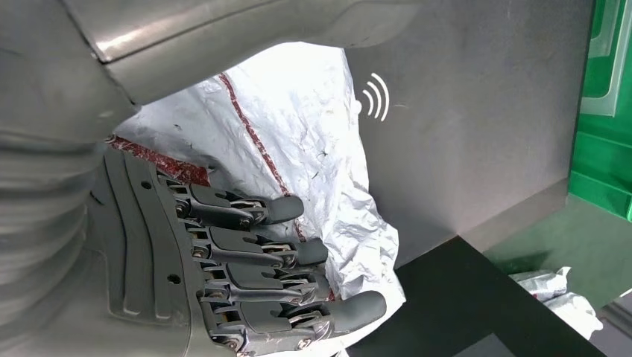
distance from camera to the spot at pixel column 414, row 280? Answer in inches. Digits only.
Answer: 12.3
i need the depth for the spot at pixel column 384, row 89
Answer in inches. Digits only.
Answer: 9.2
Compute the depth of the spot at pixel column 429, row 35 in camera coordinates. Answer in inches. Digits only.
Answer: 9.1
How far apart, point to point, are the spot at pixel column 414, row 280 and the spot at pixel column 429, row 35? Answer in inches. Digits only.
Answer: 8.3
